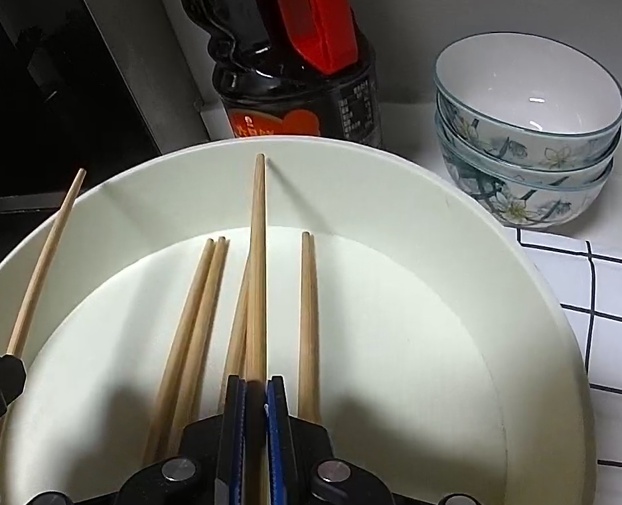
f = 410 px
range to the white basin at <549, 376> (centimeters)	11
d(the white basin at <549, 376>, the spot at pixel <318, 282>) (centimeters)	12
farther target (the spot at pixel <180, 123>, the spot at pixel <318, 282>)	spot at pixel <180, 123>
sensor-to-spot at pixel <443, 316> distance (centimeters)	18
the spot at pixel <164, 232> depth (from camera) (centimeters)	24
